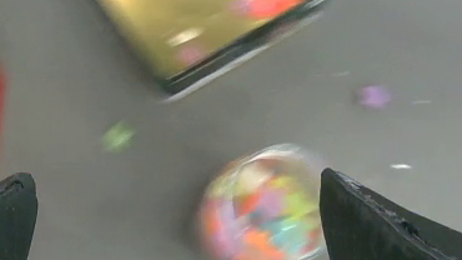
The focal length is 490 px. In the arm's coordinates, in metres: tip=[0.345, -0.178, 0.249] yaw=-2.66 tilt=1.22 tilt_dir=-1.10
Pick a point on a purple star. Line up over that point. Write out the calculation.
Purple star: pixel (372, 96)
Spot straight below the gripper: (171, 253)
Error right in the image ≈ 0.170 m
Error up in the image ≈ 0.128 m
Image right, in the arm's axes = (cos(yaw), sin(yaw)) = (cos(-2.66), sin(-2.66)) = (-0.886, -0.463)
Image up, in the arm's axes = (-sin(yaw), cos(yaw)) = (0.463, -0.886)
Move = error right × image right + error up × image up = 0.170 × (-0.886, -0.463) + 0.128 × (0.463, -0.886) = (-0.091, -0.192) m
Goal = tip + move = (0.345, -0.178) + (-0.091, -0.192) = (0.254, -0.370) m
Length of the move = √((-0.091)² + (-0.192)²) = 0.212 m
Lined up to begin with (within 0.02 m)? 0.212 ≥ 0.02, so no
